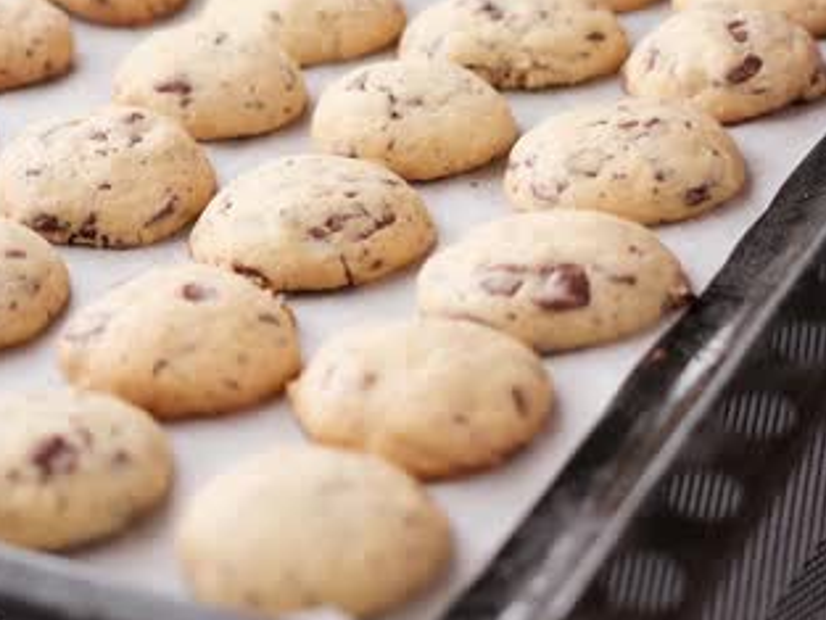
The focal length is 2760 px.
distance from camera to the chocolate chip cookie located at 555,278 (inches) = 25
distance from camera to the surface at 542,323 (inches) = 25
distance from camera to the surface at 259,138 (inches) = 29
distance from camera to the surface at 763,96 (inches) = 28
distance from camera to the surface at 756,88 (inches) = 28
the chocolate chip cookie located at 555,278 → the surface at 756,88 length (inches) = 5
real distance the surface at 763,96 to the surface at 259,138 (inches) = 5
